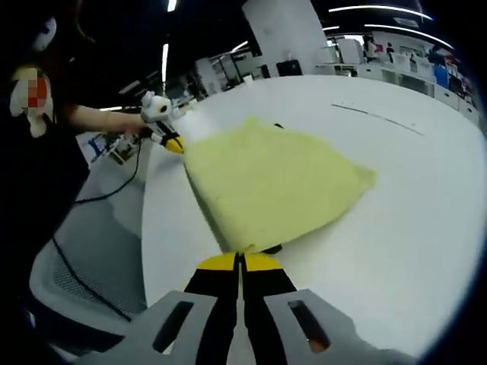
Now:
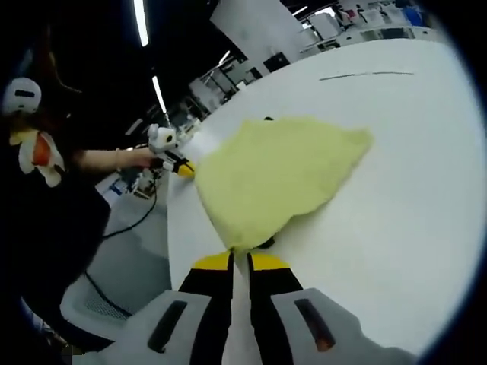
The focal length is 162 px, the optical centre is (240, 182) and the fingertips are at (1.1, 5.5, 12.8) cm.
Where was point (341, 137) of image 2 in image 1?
[350, 169]
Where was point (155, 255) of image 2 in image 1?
[127, 230]
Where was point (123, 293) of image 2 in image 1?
[92, 271]
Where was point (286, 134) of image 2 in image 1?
[295, 147]
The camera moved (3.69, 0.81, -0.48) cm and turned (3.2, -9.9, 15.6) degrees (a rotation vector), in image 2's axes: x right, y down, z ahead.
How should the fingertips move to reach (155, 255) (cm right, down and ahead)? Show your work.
Same point in image 1: (127, 230)
Lens distortion: too large to triangulate
Estimated depth ≈ 27.9 cm
Right of the camera ≈ -17.8 cm
Down from the camera ≈ 15.3 cm
Offset = (right, down, depth) - fingertips = (-17.8, 15.3, 27.9) - (1.1, 5.5, 12.8) = (-18.9, 9.8, 15.1) cm
Between the fingers? no
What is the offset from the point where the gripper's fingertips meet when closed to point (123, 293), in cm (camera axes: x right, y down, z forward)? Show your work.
Same point in image 1: (92, 271)
Lens distortion: large, but it mostly cancels out here
With the camera's turn undone = (92, 271) rotated by (-3.2, 9.9, -15.6) degrees = (159, 302)
Shift in x = 159 - 123 = 36 px
Pixels from centre = 159 - 240 = -81 px
Depth = (focal length * move right - pixels from centre * move ahead) / shift = (162 * 3.69 - (-81) * (-0.48)) / 36 = (597.78 - 38.88) / 36 = 558.9 / 36 = 15.5 cm
Right of the camera ≈ -18.2 cm
Down from the camera ≈ 17.3 cm
Offset = (right, down, depth) - fingertips = (-18.2, 17.3, 15.5) - (1.1, 5.5, 12.8) = (-19.3, 11.8, 2.7) cm
Between the fingers? no
